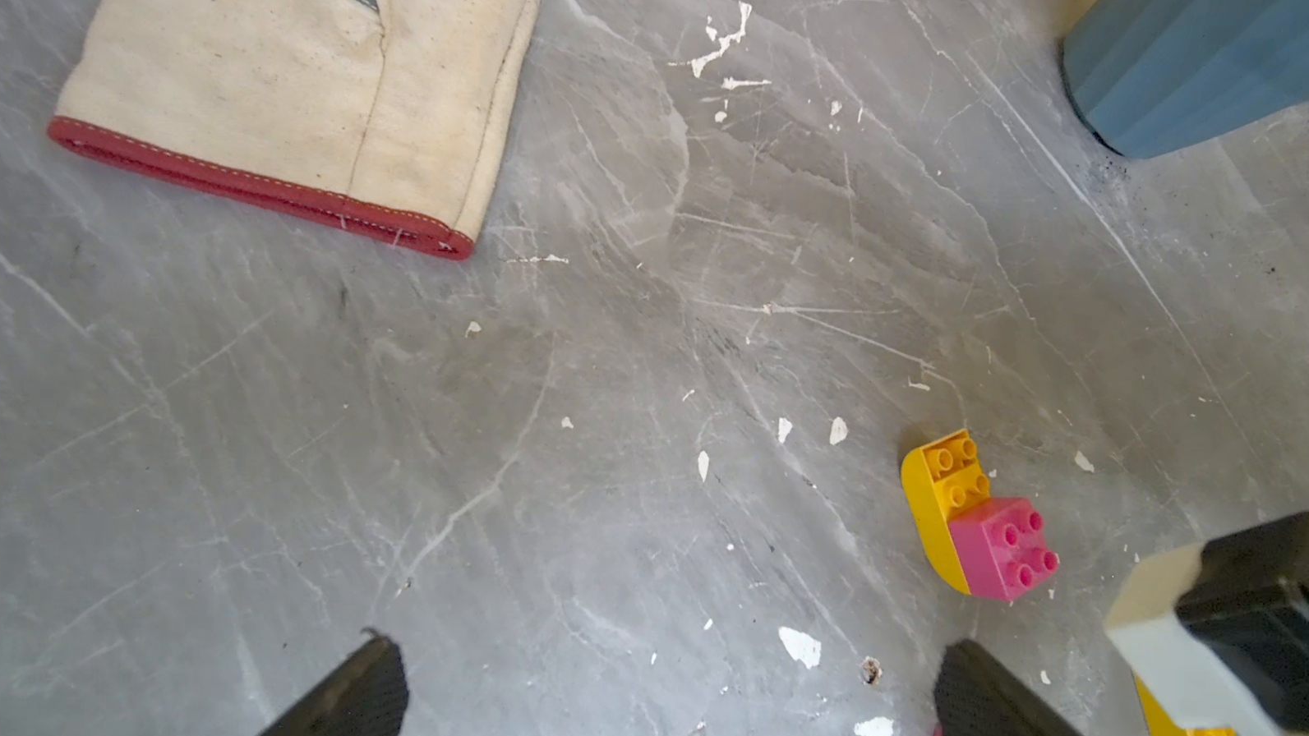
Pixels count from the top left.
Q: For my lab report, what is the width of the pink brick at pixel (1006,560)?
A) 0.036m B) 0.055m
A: A)
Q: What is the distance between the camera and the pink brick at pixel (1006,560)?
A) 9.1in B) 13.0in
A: A)
